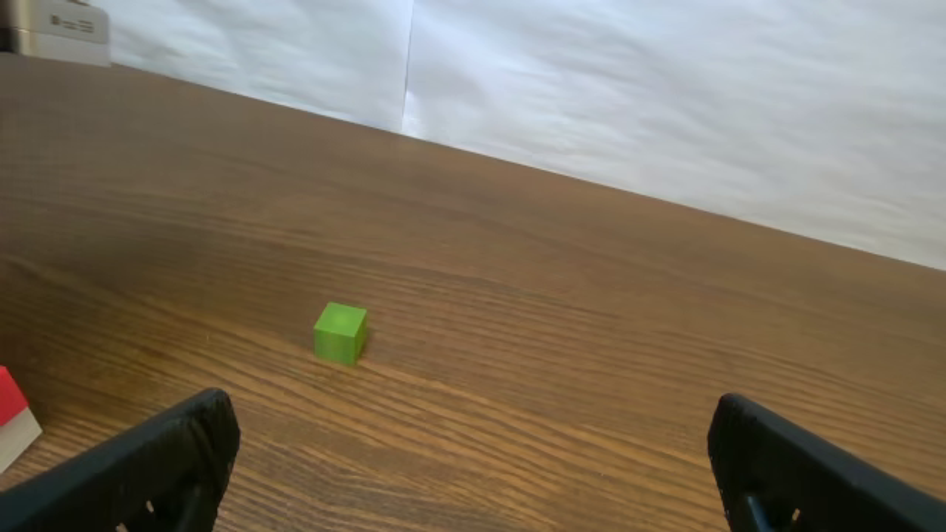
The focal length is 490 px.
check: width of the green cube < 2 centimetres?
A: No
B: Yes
A
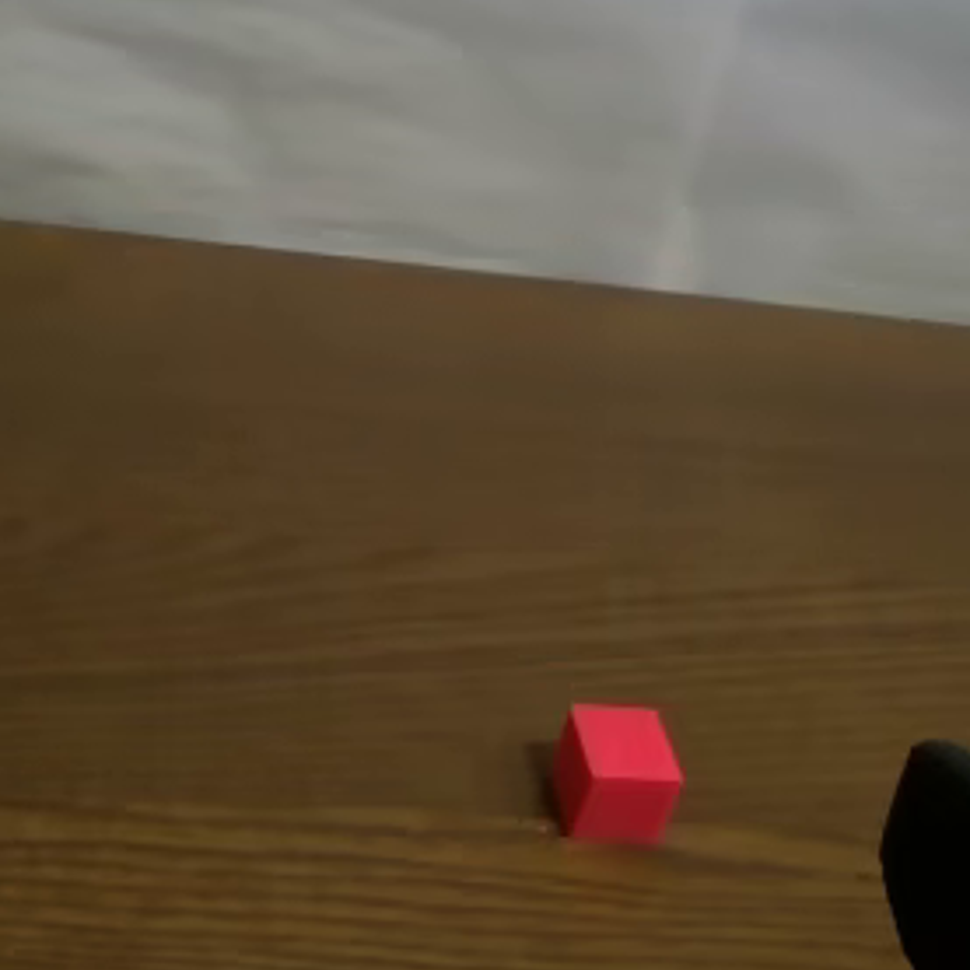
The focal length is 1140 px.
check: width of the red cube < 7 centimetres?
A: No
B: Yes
B
